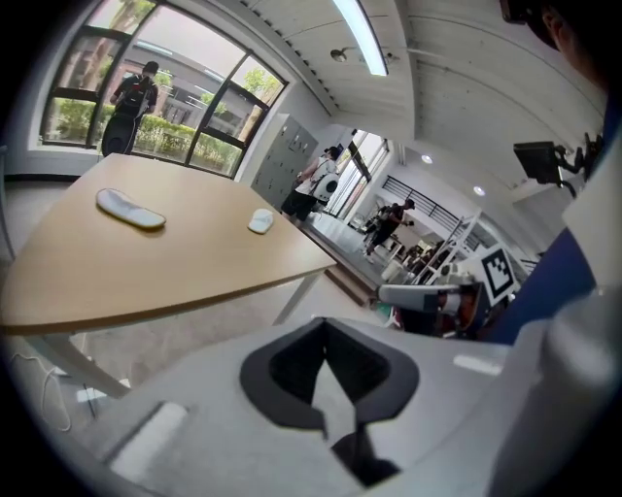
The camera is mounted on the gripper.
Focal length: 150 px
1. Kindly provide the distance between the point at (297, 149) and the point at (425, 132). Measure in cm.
212.4
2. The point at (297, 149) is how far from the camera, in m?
2.249
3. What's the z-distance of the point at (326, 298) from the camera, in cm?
163.1
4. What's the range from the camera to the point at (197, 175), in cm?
68.4
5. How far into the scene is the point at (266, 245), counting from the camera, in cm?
48.1
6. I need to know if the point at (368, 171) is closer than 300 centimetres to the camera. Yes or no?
No.
